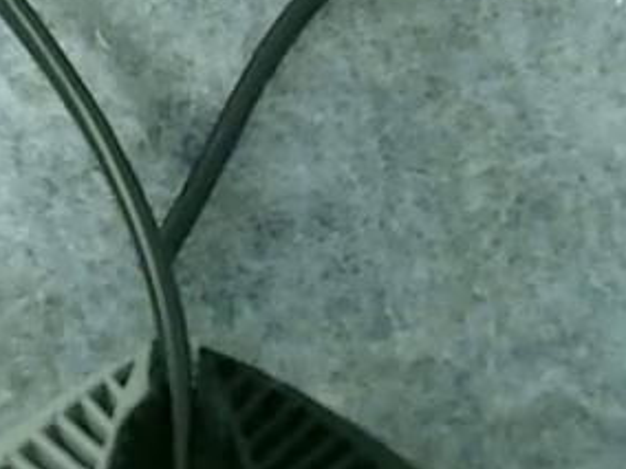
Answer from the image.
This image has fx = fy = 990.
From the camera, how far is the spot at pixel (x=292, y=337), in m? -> 0.143 metres.
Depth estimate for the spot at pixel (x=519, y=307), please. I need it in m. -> 0.149 metres.
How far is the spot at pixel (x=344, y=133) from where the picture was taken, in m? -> 0.147 metres.
